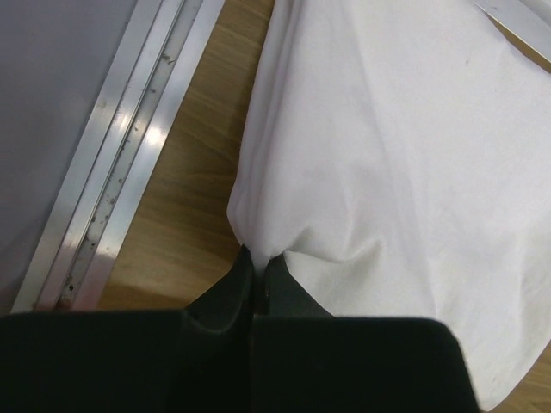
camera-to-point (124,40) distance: 0.19 m
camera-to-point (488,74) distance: 0.21 m
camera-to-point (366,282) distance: 0.20 m
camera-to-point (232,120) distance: 0.19 m
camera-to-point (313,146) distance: 0.17 m
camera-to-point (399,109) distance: 0.20 m
